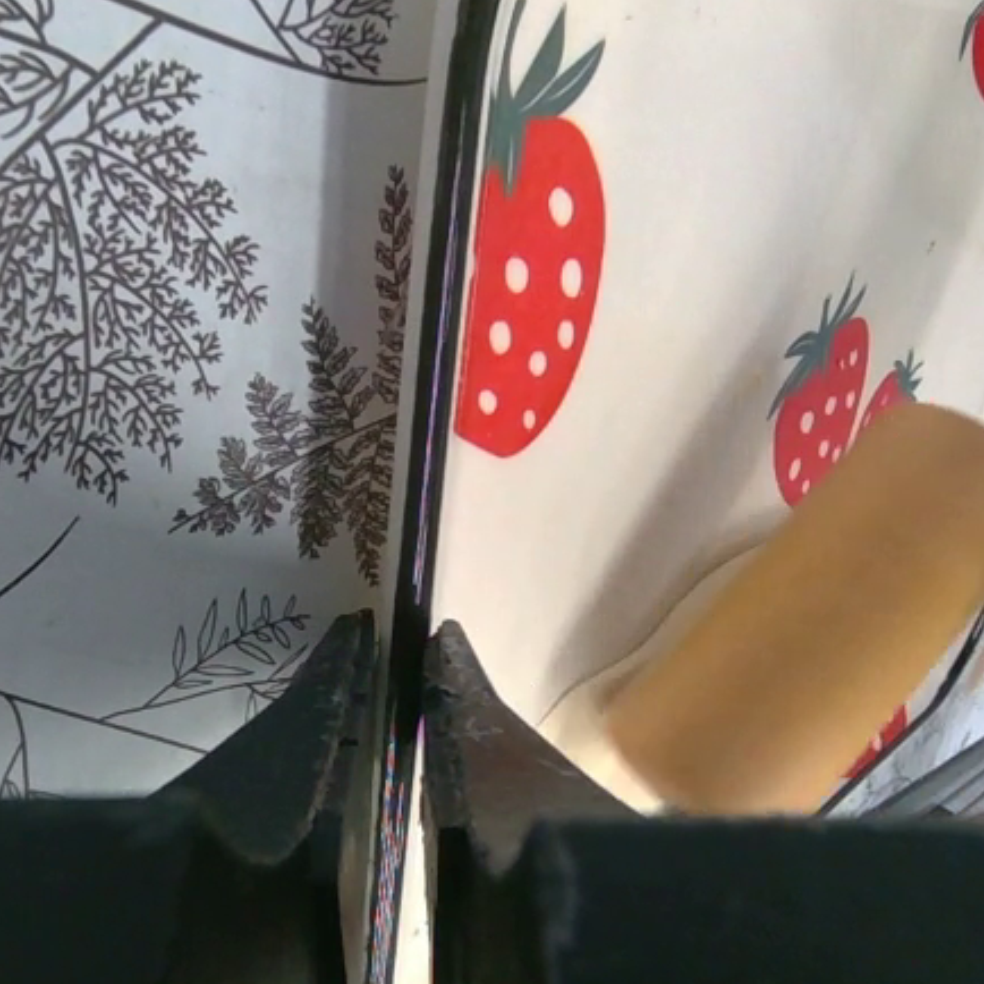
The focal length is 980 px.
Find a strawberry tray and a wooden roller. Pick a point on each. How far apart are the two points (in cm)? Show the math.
Strawberry tray: at (794, 166), depth ≈ 19.4 cm
Wooden roller: at (740, 722), depth ≈ 19.5 cm
Offset in the image plane ≈ 11.2 cm
Depth offset = 19.5 − 19.4 = 0.1 cm
Total distance = √(offset in the image plane² + depth offset²) = √(11.2² + 0.1²) = 11.2 cm
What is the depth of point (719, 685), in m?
0.199
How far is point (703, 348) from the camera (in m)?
0.193
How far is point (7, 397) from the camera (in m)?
0.102
